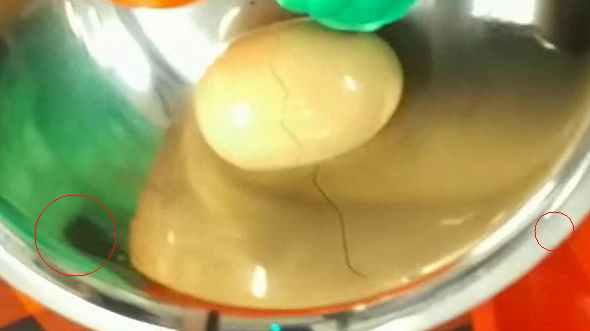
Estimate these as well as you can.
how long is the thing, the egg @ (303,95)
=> roughly 64 mm
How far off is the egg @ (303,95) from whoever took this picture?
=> roughly 236 mm
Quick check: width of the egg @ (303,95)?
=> roughly 43 mm
